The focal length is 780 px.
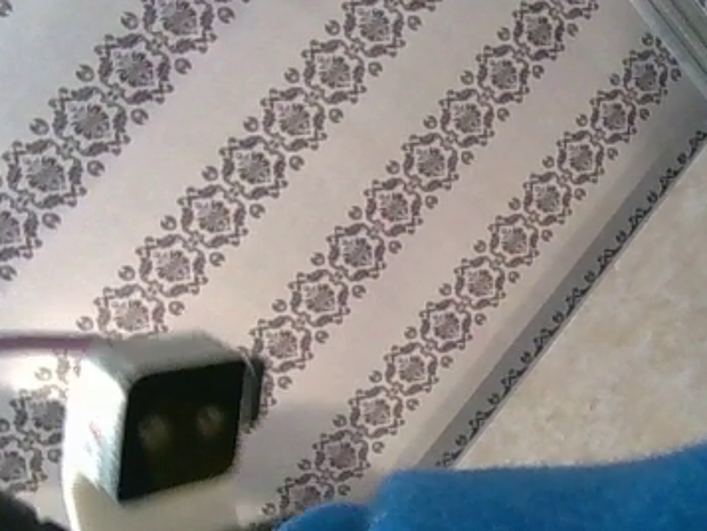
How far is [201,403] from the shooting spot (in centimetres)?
23.5

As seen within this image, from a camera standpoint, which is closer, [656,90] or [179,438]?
[179,438]

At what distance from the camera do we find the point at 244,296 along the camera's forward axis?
2.548 feet

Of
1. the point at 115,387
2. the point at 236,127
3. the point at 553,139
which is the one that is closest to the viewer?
the point at 115,387

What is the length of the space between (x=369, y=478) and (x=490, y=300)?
0.237 meters

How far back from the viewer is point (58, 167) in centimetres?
70.5

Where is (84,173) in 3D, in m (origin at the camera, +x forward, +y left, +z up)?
(0.712, 0.236, 0.081)

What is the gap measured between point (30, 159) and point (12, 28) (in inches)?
4.25

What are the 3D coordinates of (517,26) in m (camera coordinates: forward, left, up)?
(0.793, -0.170, 0.247)

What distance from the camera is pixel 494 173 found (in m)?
0.822

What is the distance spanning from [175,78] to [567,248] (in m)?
0.454

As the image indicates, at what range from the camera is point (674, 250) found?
73.6 cm

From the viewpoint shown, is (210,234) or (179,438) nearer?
(179,438)

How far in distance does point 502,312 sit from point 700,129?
316mm

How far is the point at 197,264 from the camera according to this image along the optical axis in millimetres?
758

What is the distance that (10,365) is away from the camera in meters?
0.732

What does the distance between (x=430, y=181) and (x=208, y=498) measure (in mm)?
596

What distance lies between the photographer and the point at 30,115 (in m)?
0.690

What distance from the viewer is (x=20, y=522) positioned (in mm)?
273

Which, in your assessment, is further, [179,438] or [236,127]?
[236,127]

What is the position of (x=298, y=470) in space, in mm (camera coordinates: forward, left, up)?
(833, 57, -217)

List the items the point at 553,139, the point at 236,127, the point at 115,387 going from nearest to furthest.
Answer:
the point at 115,387
the point at 236,127
the point at 553,139

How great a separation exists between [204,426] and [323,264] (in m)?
0.556
